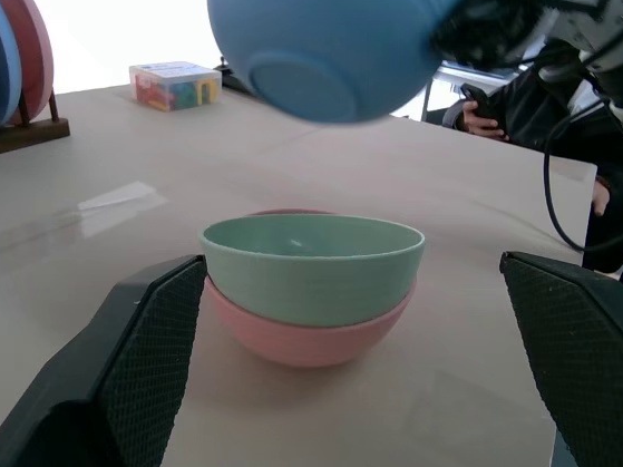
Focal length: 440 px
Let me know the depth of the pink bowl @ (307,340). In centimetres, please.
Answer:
Roughly 23.2 cm.
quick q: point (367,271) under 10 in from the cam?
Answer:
yes
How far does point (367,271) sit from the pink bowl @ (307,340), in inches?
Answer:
I get 2.0 in.
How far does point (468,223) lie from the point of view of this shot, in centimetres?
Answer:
About 46.7 cm.
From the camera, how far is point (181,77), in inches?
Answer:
28.3 in.
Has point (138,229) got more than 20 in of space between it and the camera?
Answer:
no
